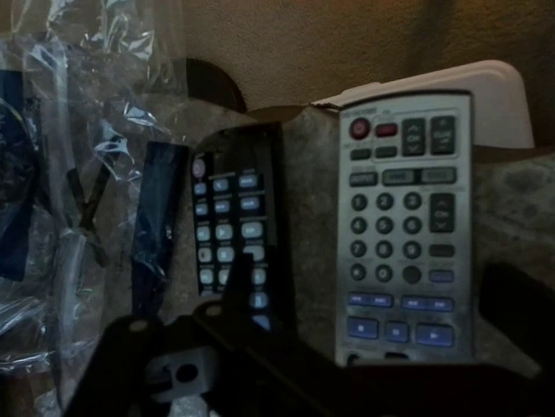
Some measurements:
I want to know how far the grey remote control at [409, 227] is from the camera. Answer: 159 millimetres
How far away does the spot at [74, 337] sit from the point where this was shot? Answer: 212 millimetres
How far is the crinkled plastic bag at [46, 139] from where the picture was taken? Answer: 219 millimetres
Is the spot at [323, 189] at a shallower depth than the spot at [47, 242]? Answer: yep
